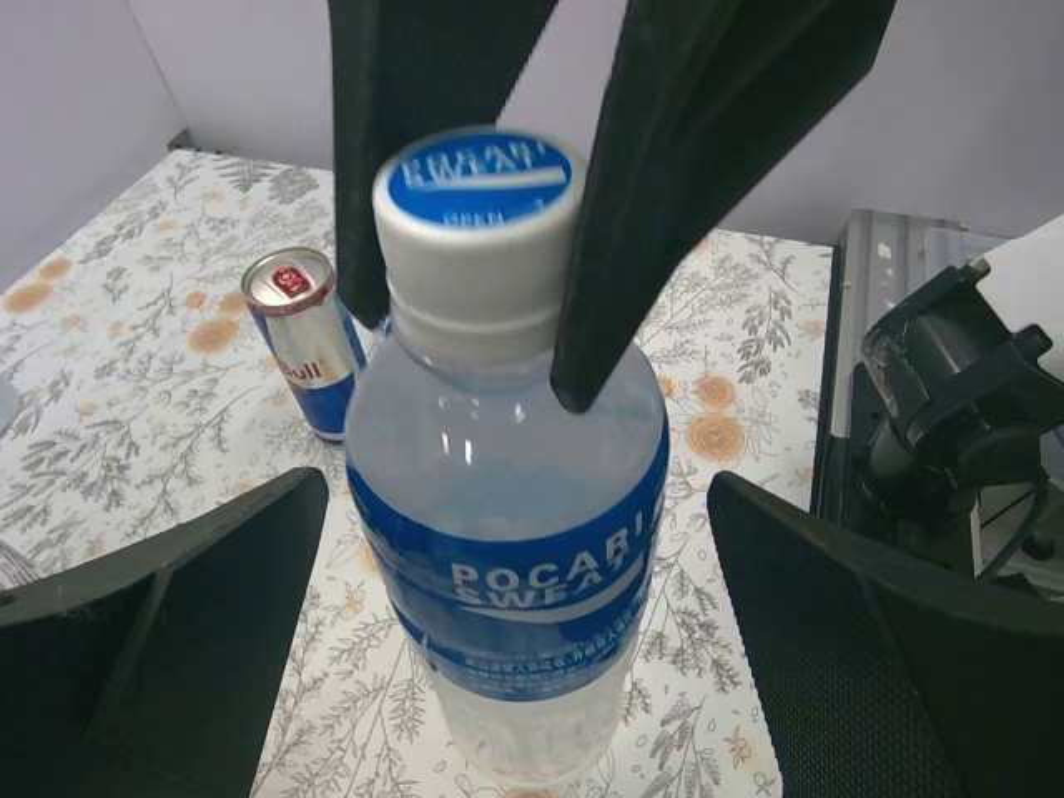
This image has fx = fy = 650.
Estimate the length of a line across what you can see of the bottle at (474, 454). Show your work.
Physical size ≈ 5.6 cm
Edges: (345, 440), (664, 476)
Size in pixels = √((664 - 345)² + (476 - 440)²) = 321 px
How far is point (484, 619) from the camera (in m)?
0.114
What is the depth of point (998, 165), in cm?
51.5
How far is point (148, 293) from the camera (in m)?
0.577
